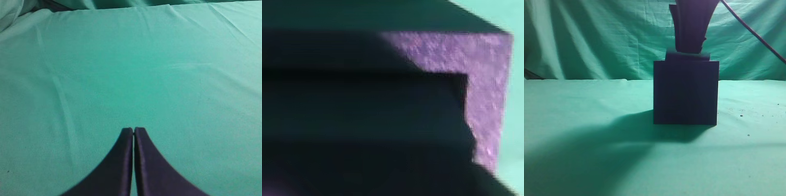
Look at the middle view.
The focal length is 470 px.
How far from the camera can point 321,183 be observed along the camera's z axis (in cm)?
10.5

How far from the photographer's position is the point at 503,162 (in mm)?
243

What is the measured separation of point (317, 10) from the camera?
0.511 ft

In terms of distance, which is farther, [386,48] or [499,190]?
[386,48]

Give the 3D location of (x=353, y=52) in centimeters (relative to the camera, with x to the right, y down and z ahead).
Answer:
(-1.1, -1.3, 13.1)

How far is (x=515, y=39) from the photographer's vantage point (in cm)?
22.5

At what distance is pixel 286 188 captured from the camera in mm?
105

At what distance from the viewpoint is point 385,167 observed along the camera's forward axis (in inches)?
4.16

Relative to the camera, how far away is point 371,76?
0.454 feet

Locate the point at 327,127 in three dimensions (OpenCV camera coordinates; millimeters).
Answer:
(-15, 7, 106)

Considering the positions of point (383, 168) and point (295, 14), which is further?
point (295, 14)

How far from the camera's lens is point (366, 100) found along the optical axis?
0.122 m

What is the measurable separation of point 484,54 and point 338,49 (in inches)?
1.62

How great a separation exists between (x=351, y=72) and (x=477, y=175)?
4.6 centimetres

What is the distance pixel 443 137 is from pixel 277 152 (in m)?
0.037

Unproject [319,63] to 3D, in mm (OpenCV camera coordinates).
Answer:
(-20, -10, 130)

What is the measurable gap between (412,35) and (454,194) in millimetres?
45

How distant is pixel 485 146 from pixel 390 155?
0.164 ft

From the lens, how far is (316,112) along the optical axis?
113 mm

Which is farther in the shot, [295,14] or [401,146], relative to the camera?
[295,14]
